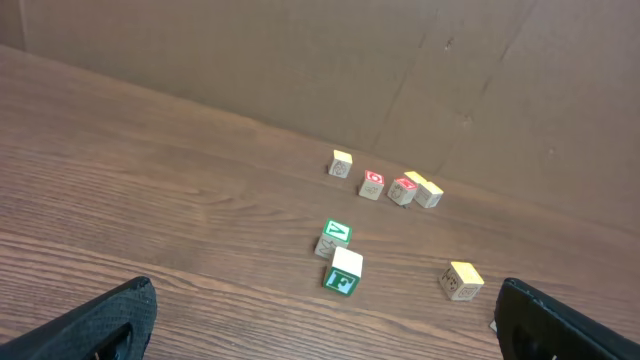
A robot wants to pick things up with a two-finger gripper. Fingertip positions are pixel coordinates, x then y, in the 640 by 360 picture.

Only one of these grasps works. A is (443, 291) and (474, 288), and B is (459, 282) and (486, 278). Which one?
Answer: A

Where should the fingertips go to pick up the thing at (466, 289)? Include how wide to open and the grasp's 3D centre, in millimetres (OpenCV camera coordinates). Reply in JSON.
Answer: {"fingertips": [[438, 264], [478, 311]], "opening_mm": 67, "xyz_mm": [156, 121, 370]}

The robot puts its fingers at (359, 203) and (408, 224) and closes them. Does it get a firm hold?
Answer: No

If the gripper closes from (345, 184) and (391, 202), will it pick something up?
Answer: Yes

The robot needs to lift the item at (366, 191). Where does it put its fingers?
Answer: [[351, 185], [384, 193]]

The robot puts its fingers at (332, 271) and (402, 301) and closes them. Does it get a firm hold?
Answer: No

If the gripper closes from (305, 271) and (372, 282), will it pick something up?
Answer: Yes

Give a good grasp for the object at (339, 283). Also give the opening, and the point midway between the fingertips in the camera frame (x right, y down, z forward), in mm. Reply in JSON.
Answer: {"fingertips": [[315, 267], [363, 285]], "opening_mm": 52, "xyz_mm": [19, 96, 327]}

